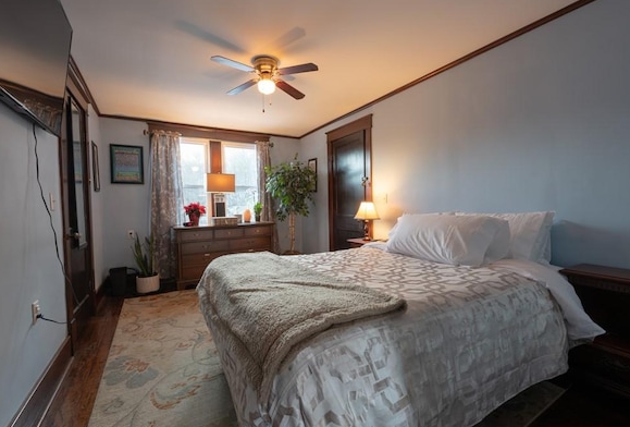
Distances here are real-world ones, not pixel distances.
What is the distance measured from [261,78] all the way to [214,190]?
2.20 m

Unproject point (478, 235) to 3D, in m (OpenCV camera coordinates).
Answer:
(1.11, 0.15, 1.96)

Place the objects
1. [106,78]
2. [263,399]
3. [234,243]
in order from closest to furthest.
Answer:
[263,399], [106,78], [234,243]

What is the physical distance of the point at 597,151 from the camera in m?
1.92

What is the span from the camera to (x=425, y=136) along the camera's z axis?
3.06m

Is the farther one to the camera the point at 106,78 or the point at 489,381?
the point at 106,78

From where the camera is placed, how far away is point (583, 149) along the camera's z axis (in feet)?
6.50

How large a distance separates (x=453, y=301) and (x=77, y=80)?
12.0ft

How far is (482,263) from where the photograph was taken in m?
1.92

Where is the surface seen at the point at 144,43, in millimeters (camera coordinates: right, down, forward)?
(-1361, -1355, 2235)

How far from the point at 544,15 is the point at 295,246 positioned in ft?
14.3

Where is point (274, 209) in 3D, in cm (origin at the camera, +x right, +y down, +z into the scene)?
(-73, -7, 508)

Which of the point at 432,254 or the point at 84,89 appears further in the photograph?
the point at 84,89

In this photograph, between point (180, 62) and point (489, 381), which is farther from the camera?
point (180, 62)

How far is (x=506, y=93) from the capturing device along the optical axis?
2.39m

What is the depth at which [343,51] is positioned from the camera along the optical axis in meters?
2.47

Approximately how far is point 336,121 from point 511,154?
261cm

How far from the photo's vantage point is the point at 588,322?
160cm

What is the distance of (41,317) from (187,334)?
108 cm

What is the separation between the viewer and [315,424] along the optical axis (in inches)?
32.9

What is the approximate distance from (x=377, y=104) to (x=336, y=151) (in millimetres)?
1047

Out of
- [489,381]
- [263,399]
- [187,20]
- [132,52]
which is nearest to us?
[263,399]

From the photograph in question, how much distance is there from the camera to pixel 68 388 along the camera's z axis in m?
1.75
